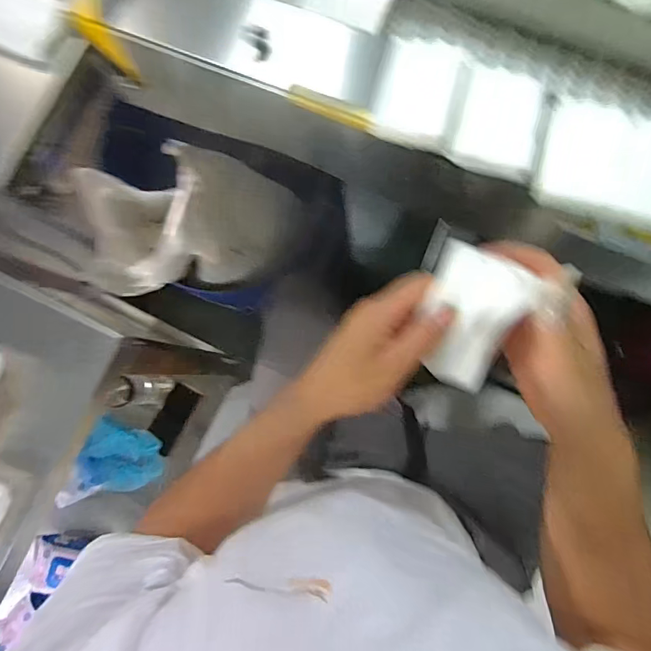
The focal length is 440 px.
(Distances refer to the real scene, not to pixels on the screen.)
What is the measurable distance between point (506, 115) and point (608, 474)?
0.332 meters

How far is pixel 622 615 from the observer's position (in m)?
0.362

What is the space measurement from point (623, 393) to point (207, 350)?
3.295 ft

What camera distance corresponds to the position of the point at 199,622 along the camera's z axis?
23.5 centimetres

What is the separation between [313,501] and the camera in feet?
1.282

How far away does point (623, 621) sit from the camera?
36.2 centimetres

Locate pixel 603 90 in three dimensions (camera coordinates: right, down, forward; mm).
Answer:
(325, -275, 512)

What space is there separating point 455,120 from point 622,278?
2.542ft

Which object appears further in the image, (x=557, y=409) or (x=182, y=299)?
(x=182, y=299)

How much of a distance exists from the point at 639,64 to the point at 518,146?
231 mm

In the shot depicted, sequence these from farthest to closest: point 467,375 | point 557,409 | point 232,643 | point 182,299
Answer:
1. point 182,299
2. point 467,375
3. point 557,409
4. point 232,643

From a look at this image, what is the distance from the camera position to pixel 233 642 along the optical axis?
0.224 metres

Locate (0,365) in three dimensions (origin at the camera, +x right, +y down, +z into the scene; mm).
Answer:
(-320, 40, 430)

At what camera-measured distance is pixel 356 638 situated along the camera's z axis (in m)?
0.237

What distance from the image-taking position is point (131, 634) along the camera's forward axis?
23.2 cm

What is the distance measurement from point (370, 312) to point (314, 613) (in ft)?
0.677

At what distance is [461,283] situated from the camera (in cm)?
33.2

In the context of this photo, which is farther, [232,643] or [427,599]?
[427,599]

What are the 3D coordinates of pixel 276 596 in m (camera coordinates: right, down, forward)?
(-0.029, 0.158, 0.255)

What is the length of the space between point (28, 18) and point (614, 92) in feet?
2.379

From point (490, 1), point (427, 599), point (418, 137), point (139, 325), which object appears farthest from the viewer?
point (139, 325)

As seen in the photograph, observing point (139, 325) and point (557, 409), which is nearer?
point (557, 409)

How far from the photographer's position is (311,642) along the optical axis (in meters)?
0.231
